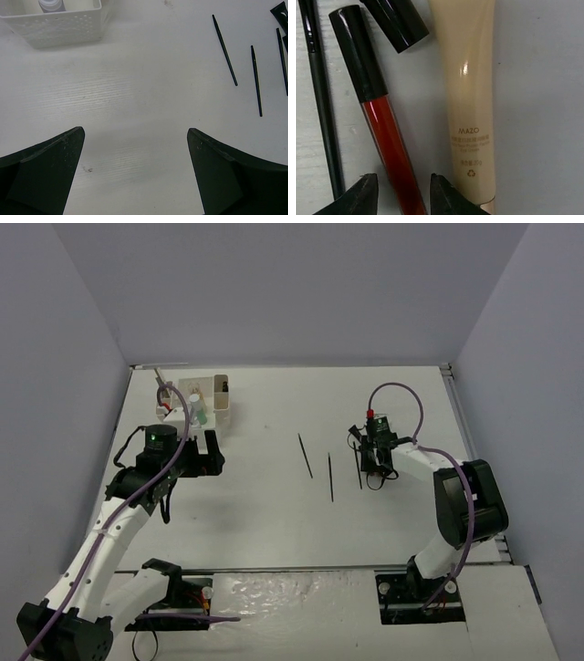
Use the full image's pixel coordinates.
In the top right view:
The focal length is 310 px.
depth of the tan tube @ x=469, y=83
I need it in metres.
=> about 0.135 m
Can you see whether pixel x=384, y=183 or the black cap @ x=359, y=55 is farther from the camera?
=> pixel x=384, y=183
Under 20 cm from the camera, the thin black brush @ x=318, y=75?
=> yes
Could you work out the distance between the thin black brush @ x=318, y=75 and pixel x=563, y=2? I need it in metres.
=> about 0.108 m
